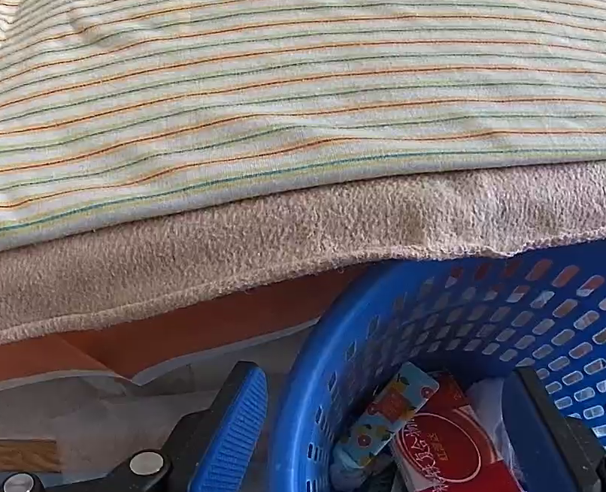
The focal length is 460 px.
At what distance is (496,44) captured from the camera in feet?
0.585

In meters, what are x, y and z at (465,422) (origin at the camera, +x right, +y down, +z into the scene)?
(0.129, 0.145, 0.341)

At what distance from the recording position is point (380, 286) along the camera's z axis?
0.192m

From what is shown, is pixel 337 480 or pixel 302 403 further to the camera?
pixel 337 480

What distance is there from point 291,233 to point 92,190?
6.7 cm

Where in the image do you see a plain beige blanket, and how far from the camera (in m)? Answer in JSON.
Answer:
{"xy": [228, 261], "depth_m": 0.140}

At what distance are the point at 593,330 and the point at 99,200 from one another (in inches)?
11.34

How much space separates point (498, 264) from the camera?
23.3 centimetres

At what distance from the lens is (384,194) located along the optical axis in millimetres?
143

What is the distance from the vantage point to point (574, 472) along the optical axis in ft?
0.217

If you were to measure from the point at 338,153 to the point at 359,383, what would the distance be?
0.228 metres

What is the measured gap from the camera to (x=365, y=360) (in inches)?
10.87

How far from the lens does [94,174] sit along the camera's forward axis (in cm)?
14.7

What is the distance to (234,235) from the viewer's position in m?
0.139

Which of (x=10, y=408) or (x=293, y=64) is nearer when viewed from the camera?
(x=293, y=64)

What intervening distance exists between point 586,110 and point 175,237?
166 mm

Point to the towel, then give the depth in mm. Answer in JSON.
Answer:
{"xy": [348, 5], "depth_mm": 186}

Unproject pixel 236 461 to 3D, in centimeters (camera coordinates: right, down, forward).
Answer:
(-1.6, 4.7, 9.3)
